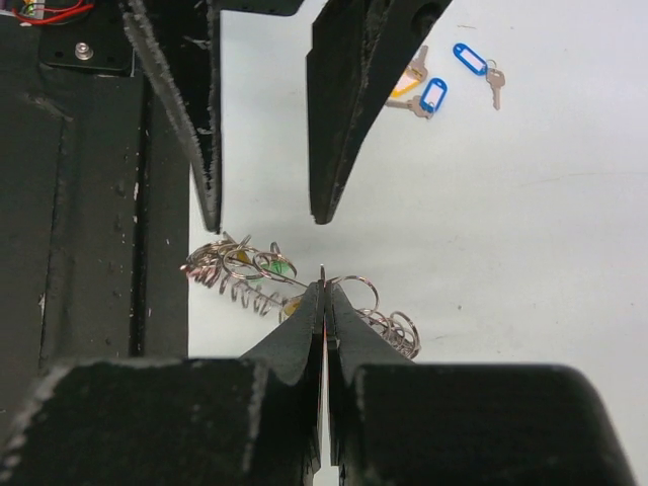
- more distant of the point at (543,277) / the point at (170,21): point at (543,277)
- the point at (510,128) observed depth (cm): 45.2
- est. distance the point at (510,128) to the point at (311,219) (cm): 26.5
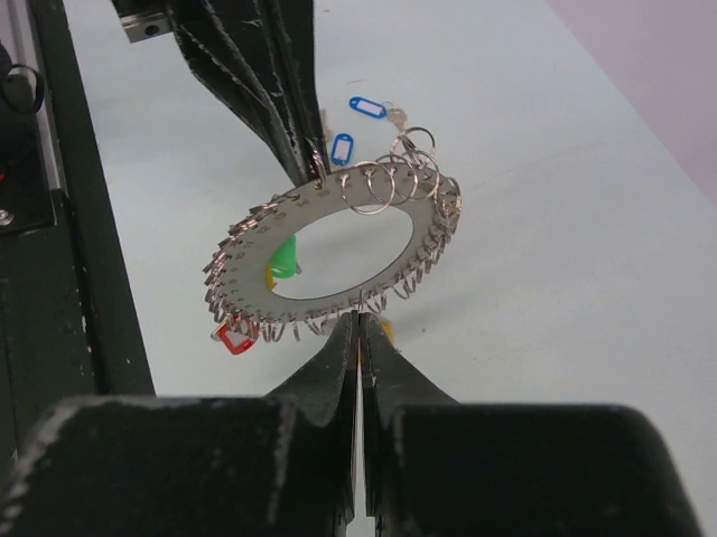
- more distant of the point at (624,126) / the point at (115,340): point at (624,126)
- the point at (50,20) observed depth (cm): 54.6
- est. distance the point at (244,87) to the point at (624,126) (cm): 60.9
